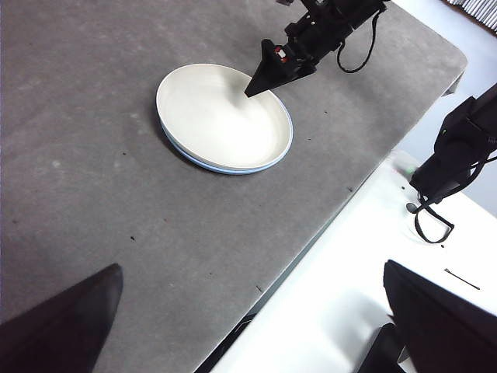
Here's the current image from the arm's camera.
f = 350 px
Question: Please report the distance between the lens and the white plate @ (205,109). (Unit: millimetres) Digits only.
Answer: 543

